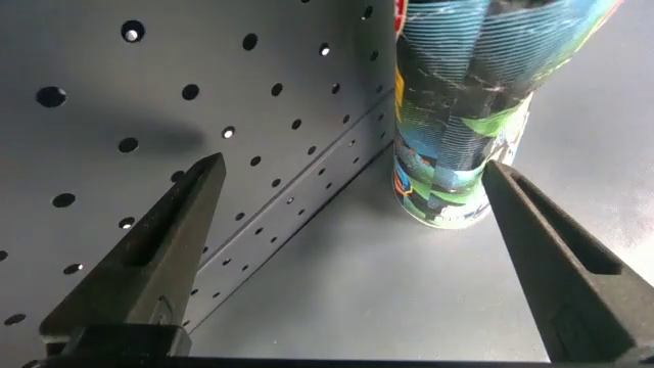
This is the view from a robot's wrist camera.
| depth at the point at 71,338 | 6.1cm |
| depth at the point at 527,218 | 9.8cm |
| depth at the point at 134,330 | 6.3cm |
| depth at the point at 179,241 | 8.9cm |
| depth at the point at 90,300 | 6.9cm |
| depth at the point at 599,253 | 8.4cm |
